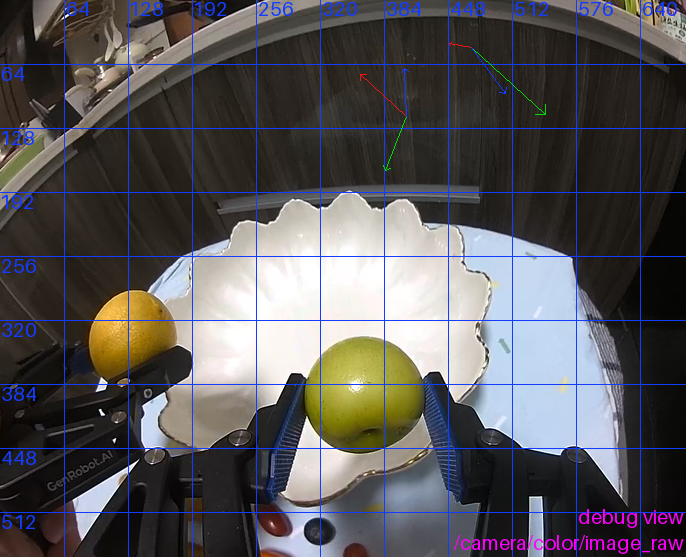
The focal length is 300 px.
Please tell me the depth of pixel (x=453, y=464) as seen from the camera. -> The scene depth at pixel (x=453, y=464) is 0.064 m.
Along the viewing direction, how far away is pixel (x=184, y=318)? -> The range from the camera to pixel (x=184, y=318) is 0.267 m.
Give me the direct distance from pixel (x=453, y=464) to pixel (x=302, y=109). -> The segment joining pixel (x=453, y=464) and pixel (x=302, y=109) has a length of 0.538 m.
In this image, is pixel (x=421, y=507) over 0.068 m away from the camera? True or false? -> true
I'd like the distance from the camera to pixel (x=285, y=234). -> The distance from the camera to pixel (x=285, y=234) is 0.327 m.
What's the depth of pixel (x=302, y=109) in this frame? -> The photo places pixel (x=302, y=109) at a depth of 0.464 m.
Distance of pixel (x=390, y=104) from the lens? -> Measured from the camera, pixel (x=390, y=104) is 0.426 m away.
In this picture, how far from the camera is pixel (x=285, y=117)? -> From the viewpoint of this photo, pixel (x=285, y=117) is 0.482 m away.
